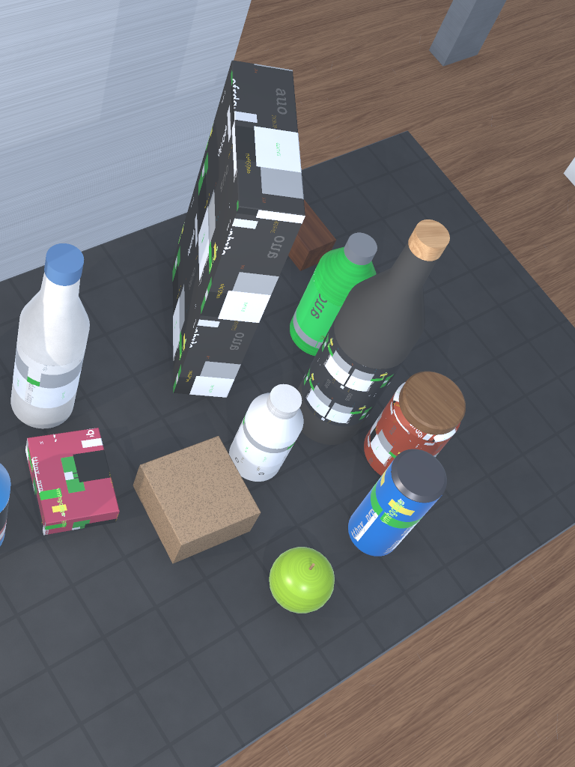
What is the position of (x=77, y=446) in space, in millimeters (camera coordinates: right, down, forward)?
(-196, 58, 1023)

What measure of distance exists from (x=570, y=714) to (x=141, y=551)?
134.0cm

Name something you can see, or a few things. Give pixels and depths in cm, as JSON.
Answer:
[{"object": "jar", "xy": [415, 419], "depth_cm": 103.2}]

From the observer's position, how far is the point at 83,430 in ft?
3.388

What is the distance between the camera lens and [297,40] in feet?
9.357

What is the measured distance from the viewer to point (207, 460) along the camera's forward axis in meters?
1.030

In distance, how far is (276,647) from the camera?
3.285 feet

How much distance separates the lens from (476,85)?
2.951m

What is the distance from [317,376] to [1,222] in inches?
31.13

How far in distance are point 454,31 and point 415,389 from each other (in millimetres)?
2062

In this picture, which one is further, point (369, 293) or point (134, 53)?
point (134, 53)

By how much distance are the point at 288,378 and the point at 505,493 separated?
0.258m

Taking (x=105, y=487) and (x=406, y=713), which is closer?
(x=105, y=487)

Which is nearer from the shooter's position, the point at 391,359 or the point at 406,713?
the point at 391,359

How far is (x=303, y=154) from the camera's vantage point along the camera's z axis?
8.682ft

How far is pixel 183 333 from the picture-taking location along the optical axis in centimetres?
107.9

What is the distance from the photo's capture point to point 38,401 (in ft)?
3.308

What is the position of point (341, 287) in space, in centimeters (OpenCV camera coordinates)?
(5.3, -9.5, 108.8)
